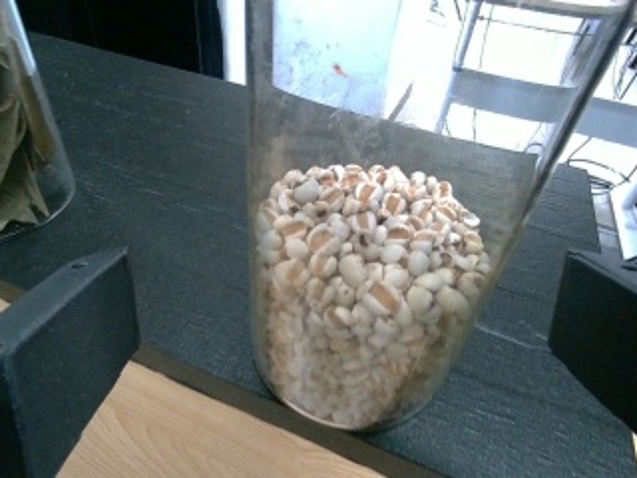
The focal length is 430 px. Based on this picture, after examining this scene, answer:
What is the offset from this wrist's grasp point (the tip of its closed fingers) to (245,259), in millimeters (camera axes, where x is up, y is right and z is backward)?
(0, -34, -60)

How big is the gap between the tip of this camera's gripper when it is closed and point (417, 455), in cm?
5.8

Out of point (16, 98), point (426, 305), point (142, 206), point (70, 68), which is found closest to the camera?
point (426, 305)

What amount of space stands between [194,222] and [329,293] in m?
0.111

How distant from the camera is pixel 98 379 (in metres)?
0.074

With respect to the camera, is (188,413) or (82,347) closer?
(82,347)

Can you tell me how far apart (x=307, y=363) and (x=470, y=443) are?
0.185 feet

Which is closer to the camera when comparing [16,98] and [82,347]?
[82,347]

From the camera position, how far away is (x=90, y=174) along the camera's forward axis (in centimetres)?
20.5

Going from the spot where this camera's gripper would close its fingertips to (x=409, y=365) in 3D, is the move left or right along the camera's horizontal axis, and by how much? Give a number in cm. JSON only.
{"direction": "right", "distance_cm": 1.7}

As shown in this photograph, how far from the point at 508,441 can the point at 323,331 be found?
0.071 metres

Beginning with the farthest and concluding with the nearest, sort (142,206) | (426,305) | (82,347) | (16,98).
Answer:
(142,206), (16,98), (426,305), (82,347)

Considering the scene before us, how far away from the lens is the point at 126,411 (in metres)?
0.335

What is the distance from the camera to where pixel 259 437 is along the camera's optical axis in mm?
332

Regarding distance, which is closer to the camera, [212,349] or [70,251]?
[212,349]

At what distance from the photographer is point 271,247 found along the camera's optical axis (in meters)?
0.100

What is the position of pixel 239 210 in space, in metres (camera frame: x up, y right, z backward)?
(0.013, -0.036, -0.195)

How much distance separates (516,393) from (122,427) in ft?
0.983

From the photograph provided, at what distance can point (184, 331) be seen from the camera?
5.69 inches

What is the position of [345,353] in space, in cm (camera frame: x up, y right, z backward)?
(-2.7, 0.6, -10.2)

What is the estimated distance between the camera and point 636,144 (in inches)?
61.48

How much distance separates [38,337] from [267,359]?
0.237ft

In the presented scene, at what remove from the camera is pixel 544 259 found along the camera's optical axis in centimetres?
18.9

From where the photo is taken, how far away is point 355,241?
0.091 meters

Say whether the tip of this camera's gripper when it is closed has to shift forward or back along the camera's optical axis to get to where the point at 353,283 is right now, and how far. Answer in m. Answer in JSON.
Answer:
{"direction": "back", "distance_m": 0.019}

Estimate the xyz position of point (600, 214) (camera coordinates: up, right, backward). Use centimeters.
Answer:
(9.4, 106.7, -166.8)

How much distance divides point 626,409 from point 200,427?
317 mm
